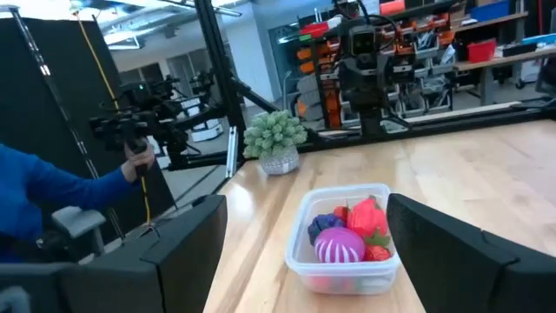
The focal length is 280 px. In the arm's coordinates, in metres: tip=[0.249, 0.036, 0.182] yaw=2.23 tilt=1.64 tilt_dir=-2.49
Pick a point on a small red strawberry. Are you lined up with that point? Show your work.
Small red strawberry: at (377, 253)
Spot straight below the gripper: below the image
Gap right in the image ≈ 0.063 m
Gap up in the image ≈ 0.169 m
Image right, in the arm's axes = (cos(yaw), sin(yaw)) = (cos(2.23), sin(2.23)) = (-0.612, 0.790)
Image up, in the arm's axes = (-sin(yaw), cos(yaw)) = (-0.790, -0.612)
Move = gap right · image right + gap up · image up = 0.063 · (-0.612, 0.790) + 0.169 · (-0.790, -0.612) = (-0.172, -0.054) m
Target = tip + move = (0.249, 0.036) + (-0.172, -0.054) = (0.077, -0.018) m
Length of the move = √((-0.172)² + (-0.054)²) = 0.180 m
Lined up (within 0.02 m)? 0.180 ≥ 0.02, so no
